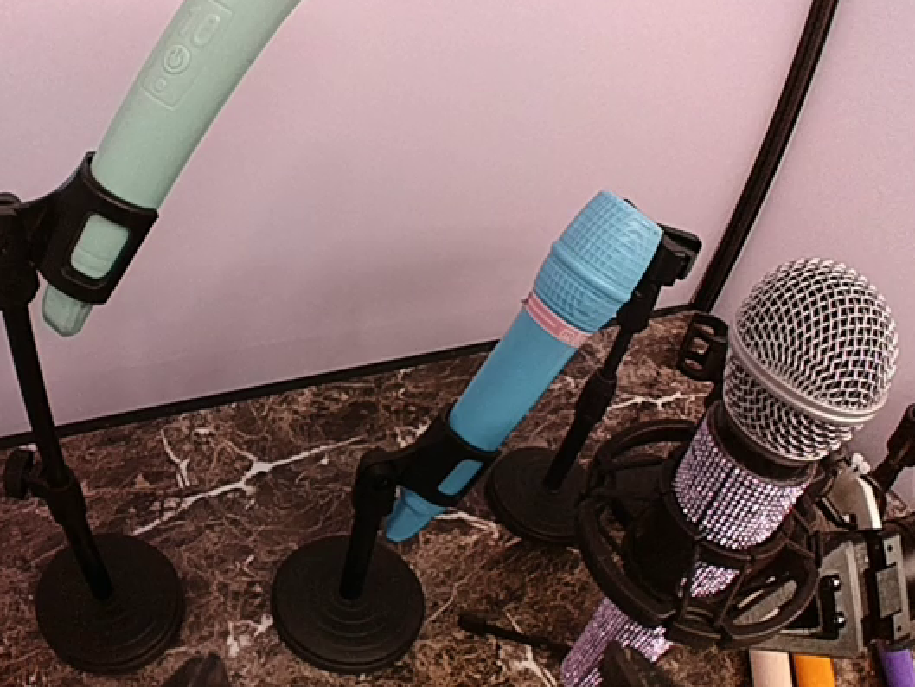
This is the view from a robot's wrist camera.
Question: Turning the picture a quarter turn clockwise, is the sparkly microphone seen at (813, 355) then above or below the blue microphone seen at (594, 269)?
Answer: below

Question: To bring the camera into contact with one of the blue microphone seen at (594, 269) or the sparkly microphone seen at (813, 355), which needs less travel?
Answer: the sparkly microphone

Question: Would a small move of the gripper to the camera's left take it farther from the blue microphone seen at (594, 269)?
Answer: yes

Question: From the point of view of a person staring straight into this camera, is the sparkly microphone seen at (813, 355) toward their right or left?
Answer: left

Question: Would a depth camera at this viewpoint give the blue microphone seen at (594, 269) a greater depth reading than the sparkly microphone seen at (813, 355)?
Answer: yes

